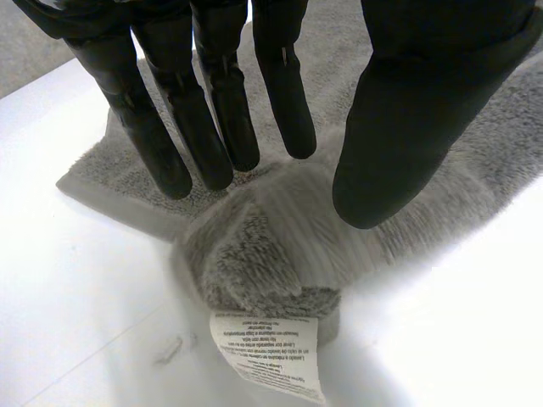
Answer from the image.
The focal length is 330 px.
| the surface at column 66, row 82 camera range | 50.0cm |
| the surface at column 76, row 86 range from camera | 48.2cm |
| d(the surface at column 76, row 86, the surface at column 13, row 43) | 13.5cm |
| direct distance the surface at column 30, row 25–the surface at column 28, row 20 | 0.6cm |
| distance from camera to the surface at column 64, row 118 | 43.1cm |
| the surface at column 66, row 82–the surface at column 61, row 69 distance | 6.0cm |
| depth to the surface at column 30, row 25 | 50.4cm |
